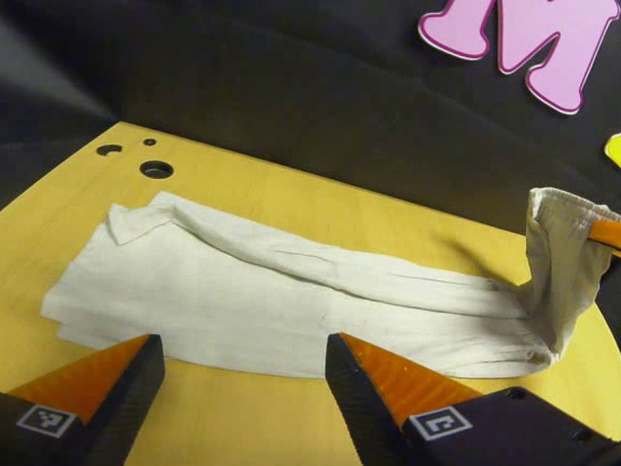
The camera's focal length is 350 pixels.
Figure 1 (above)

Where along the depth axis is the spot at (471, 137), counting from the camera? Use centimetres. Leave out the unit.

53.2

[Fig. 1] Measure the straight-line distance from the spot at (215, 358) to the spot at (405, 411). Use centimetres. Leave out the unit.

23.9

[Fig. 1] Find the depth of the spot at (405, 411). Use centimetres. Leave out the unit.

9.0

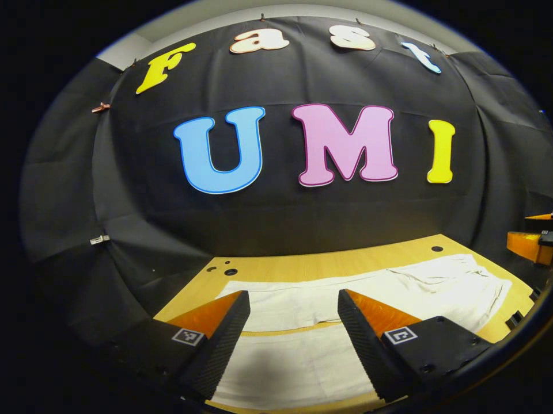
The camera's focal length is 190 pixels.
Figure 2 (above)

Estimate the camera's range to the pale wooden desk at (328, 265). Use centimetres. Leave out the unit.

62.0

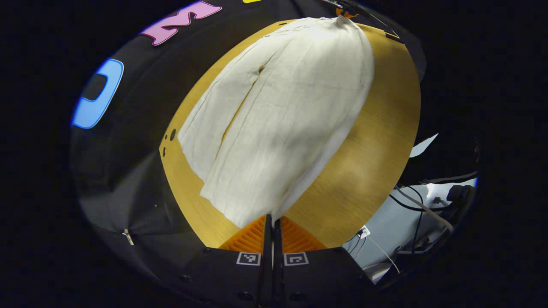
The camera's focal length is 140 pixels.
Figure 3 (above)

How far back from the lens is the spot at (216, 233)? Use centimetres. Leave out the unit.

24.2

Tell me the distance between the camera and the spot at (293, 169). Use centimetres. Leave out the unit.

19.2

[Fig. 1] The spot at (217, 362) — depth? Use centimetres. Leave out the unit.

28.6

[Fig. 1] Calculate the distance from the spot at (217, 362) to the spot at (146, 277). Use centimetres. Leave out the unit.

12.9

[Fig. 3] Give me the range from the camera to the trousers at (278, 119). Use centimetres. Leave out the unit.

22.4

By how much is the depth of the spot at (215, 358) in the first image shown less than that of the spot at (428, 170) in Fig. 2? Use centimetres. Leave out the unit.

22.8

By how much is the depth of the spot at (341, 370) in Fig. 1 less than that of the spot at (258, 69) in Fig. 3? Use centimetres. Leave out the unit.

15.6

